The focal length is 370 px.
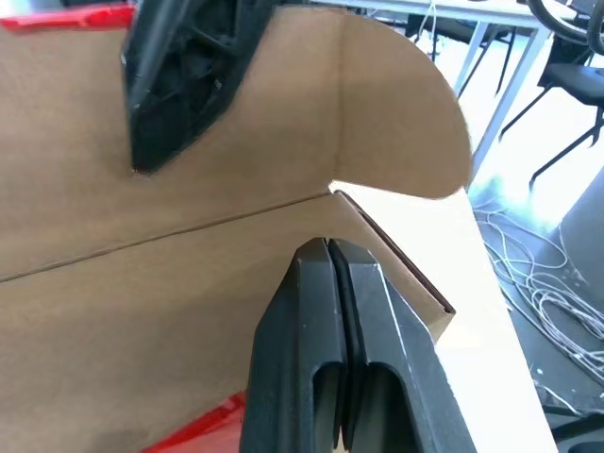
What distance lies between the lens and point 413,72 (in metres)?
0.123

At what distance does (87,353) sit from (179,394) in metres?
0.034

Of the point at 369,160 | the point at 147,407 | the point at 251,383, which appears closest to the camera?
the point at 251,383

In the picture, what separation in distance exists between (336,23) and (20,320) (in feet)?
0.480

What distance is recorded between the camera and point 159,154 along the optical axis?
11.9cm

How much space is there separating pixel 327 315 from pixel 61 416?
86 mm

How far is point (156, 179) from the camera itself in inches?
5.21

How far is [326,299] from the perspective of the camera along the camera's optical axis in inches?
2.56

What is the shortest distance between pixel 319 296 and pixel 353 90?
0.101 m

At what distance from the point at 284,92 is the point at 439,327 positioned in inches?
3.73

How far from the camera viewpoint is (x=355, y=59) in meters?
0.136

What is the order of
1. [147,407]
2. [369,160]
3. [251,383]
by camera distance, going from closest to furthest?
[251,383] < [147,407] < [369,160]

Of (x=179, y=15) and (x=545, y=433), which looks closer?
(x=179, y=15)

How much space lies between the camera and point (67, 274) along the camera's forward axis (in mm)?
127

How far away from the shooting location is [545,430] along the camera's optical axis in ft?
0.631

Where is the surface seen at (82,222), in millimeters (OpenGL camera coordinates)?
(-79, 2, -132)

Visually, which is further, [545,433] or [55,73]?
[545,433]

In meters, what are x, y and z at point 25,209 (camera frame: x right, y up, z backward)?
(-0.091, 0.006, -0.119)

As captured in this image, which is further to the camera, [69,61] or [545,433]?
[545,433]

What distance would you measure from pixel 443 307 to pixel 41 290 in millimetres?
131

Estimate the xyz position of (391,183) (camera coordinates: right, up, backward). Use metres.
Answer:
(0.034, 0.017, -0.141)

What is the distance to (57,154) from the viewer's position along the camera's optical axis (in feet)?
0.383

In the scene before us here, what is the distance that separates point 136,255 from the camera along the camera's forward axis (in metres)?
0.133
